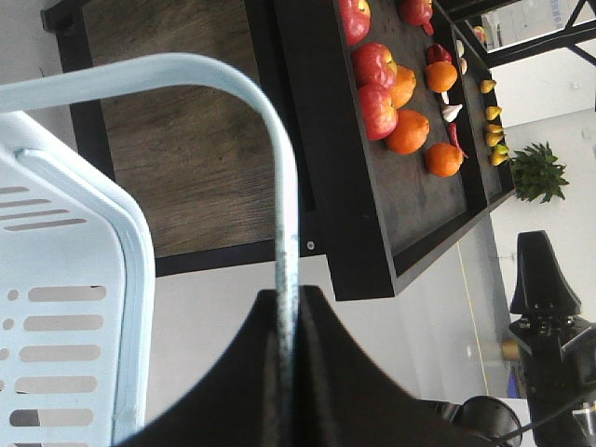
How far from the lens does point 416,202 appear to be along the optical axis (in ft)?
3.750

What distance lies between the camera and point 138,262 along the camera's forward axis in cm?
25.8

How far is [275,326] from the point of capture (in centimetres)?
9.6

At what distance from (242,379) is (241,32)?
0.838 meters

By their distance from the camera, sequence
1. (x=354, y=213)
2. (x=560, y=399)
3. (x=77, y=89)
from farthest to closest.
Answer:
(x=354, y=213), (x=560, y=399), (x=77, y=89)

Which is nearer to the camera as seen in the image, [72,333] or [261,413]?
[261,413]

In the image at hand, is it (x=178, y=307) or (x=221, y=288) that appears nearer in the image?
(x=178, y=307)

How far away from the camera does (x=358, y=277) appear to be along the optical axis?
27.97 inches

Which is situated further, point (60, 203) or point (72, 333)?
point (72, 333)

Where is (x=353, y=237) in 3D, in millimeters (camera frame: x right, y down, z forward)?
(104, 53, 708)

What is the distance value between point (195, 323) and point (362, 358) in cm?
129.6

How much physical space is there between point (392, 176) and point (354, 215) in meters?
0.344

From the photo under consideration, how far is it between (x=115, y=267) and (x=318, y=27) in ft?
1.828

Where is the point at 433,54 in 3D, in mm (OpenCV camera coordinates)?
(491, -496, 1535)

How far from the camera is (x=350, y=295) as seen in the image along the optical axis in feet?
2.351

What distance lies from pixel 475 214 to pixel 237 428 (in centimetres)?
154.5

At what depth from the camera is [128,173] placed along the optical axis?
1028mm

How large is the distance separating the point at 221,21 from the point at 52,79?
30.94 inches

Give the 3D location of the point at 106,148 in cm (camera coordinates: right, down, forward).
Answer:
(-41.1, -12.6, 106.1)

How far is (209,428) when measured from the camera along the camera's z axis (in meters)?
0.062

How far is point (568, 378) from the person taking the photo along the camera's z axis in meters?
0.377

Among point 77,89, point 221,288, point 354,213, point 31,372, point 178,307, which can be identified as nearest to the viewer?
point 77,89

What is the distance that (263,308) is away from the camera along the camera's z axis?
103 mm
